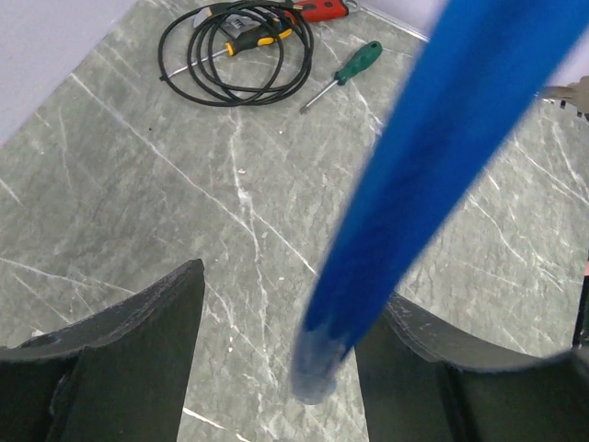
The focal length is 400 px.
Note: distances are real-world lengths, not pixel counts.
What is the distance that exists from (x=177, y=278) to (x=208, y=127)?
0.413m

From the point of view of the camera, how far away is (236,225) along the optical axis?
464 millimetres

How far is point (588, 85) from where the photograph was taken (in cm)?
60.9

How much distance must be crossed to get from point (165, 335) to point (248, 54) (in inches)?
20.51

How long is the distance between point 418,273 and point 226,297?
22.7 cm

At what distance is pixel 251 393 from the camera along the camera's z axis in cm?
40.3

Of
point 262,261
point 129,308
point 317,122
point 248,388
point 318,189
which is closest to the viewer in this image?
point 129,308

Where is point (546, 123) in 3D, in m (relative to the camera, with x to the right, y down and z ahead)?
(0.377, -0.146, 0.593)

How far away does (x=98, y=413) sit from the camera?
68mm

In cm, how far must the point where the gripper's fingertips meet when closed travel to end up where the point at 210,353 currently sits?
29.9

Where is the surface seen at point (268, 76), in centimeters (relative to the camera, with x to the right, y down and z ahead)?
(-3.6, -19.7, 54.5)

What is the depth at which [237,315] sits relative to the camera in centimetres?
42.9

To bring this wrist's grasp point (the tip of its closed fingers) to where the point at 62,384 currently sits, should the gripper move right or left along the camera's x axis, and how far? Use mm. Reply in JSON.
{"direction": "left", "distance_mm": 27}

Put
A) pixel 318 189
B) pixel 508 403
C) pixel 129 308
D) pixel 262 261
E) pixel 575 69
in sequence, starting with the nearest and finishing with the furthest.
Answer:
pixel 508 403 < pixel 129 308 < pixel 262 261 < pixel 318 189 < pixel 575 69

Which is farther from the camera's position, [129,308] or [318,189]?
[318,189]

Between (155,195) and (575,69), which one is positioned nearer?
(155,195)

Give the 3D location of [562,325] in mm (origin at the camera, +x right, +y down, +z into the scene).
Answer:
(327, 128, 481)

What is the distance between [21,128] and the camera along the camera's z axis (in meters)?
0.466

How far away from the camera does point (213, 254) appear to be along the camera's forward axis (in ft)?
1.470

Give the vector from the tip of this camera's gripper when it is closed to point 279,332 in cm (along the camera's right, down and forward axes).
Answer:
(-1.0, 10.2, 27.9)

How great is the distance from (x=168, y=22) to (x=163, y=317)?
0.562 meters

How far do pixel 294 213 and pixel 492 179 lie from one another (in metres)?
0.282

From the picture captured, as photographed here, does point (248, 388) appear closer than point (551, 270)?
Yes

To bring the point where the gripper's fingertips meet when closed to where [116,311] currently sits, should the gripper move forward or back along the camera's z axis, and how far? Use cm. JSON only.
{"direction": "back", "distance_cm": 5.4}

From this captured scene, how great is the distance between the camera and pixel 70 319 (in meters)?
0.402

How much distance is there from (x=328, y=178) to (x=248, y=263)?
0.492 ft

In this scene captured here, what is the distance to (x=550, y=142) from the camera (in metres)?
0.582
